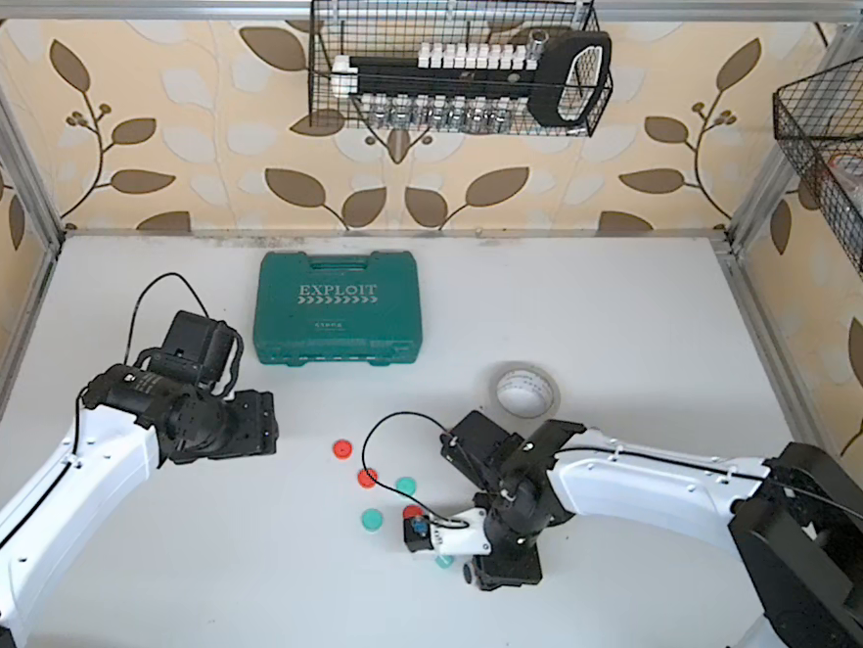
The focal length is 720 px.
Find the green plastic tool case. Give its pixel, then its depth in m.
(367, 309), 1.075 m
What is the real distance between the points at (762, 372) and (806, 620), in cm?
67.5
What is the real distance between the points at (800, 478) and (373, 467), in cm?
53.8
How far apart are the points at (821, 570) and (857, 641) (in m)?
0.044
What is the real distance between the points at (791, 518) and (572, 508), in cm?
19.3
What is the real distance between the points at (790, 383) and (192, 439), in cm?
92.8
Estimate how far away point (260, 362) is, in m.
1.057
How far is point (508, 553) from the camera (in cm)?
77.1
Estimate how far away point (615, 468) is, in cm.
58.9
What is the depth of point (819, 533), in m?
0.518
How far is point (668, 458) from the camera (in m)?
0.562
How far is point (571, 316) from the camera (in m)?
1.099
